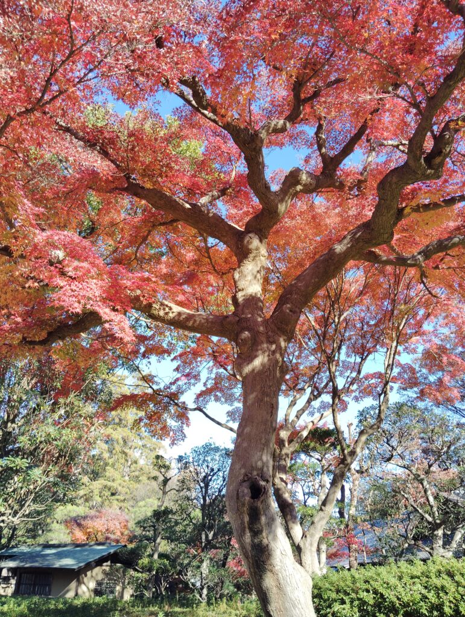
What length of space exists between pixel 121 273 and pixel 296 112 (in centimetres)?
292

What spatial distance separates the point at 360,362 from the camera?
6938mm

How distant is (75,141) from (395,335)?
17.5ft

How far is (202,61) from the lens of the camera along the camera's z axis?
4.53 meters

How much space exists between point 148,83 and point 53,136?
4.16 feet

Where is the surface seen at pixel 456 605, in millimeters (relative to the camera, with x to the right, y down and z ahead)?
(2926, 3882, 5246)

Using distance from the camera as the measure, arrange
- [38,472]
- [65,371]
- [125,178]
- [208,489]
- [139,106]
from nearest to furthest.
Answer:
[125,178], [139,106], [38,472], [65,371], [208,489]

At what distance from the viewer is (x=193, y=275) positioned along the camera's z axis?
685 cm

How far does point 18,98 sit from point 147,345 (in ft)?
16.6

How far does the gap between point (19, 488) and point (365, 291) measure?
9.53 metres

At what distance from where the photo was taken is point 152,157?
17.7ft

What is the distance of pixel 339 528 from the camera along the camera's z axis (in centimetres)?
1145

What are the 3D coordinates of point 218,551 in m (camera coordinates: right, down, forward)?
(-0.48, 8.10, 13.38)

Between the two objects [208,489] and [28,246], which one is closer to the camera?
[28,246]

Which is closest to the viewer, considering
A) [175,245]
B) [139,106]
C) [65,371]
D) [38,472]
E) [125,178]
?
[125,178]

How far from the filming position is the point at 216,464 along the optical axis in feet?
44.3

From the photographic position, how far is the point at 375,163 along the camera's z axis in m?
6.55

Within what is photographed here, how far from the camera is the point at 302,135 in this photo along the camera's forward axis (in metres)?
6.71

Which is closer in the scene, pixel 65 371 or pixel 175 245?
pixel 175 245

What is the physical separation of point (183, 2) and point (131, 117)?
10.2 feet

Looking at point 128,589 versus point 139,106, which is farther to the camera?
point 128,589

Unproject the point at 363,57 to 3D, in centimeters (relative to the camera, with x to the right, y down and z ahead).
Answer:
(142, -271, 434)

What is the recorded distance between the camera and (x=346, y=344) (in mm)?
9625
